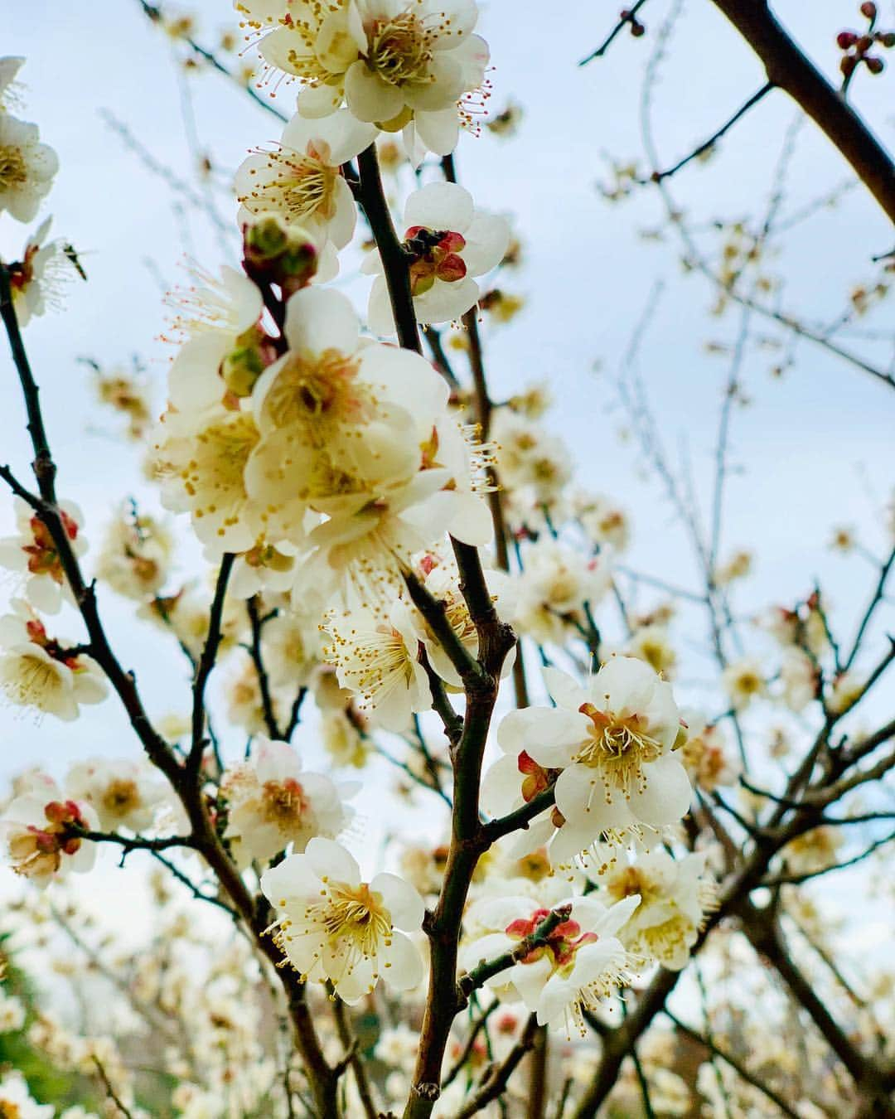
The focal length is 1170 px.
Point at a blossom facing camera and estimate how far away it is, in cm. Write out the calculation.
Location: (345, 921)
Edges: (275, 866), (418, 982)
Span in pixels = sqrt((418 - 275)^2 + (982 - 866)^2) = 184 px
Physical span ≈ 2.8 cm
Depth = focal length * physical span / span in pixels = 1170 * 2.8 / 184 = 17.8 cm
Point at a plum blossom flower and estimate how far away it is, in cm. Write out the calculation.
Location: (598, 755)
Edges: (534, 831), (673, 697)
Span in pixels = sqrt((673 - 534)^2 + (831 - 697)^2) = 193 px
Physical span ≈ 2.8 cm
Depth = focal length * physical span / span in pixels = 1170 * 2.8 / 193 = 17.0 cm
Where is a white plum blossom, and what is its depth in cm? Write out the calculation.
Location: (557, 961)
Edges: (466, 946), (624, 966)
Span in pixels = sqrt((624 - 466)^2 + (966 - 946)^2) = 159 px
Physical span ≈ 2.5 cm
Depth = focal length * physical span / span in pixels = 1170 * 2.5 / 159 = 18.4 cm
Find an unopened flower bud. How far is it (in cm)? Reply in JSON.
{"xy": [278, 253], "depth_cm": 12.8}
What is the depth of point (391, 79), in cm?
15.6
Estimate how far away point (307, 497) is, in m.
0.13
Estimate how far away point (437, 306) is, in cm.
17.1
